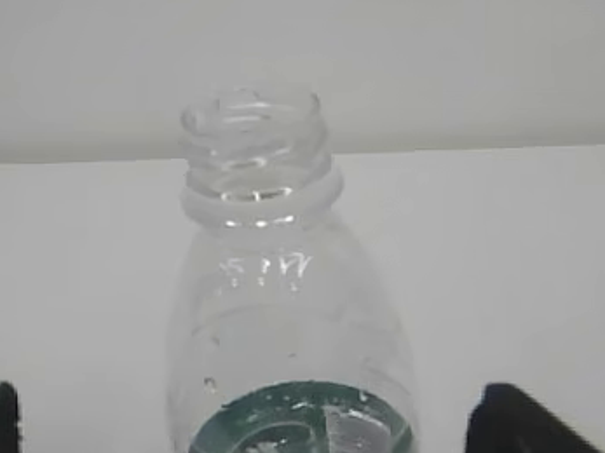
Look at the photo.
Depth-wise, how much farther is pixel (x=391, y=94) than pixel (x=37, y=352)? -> 143 millimetres.
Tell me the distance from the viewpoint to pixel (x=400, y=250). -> 426 millimetres.
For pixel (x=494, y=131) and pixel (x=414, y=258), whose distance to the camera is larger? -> Pixel (x=494, y=131).
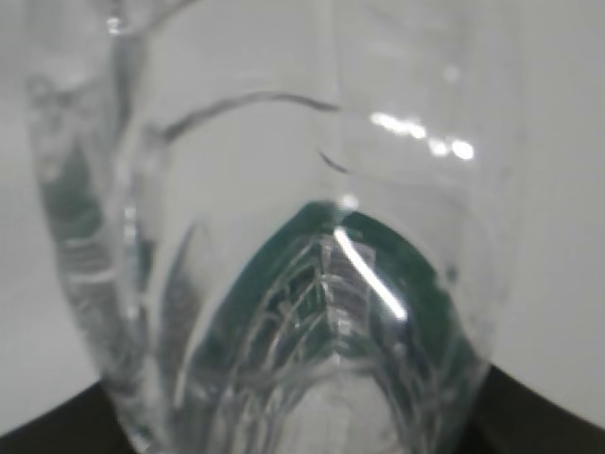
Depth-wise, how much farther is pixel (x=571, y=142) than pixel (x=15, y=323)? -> 72 millimetres.
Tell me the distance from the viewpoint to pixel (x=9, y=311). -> 258 millimetres.
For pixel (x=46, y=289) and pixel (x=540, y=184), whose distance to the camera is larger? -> Pixel (x=540, y=184).
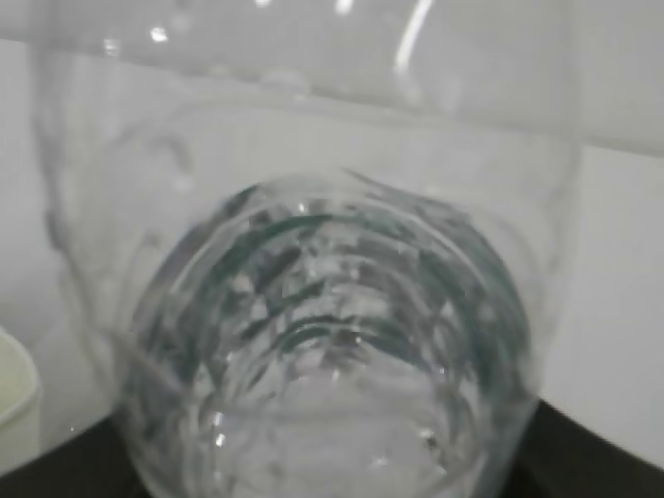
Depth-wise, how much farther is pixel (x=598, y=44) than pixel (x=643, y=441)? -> 159 millimetres.
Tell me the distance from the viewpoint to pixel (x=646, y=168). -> 436 millimetres.
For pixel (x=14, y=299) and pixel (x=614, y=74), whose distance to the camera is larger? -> Pixel (x=614, y=74).
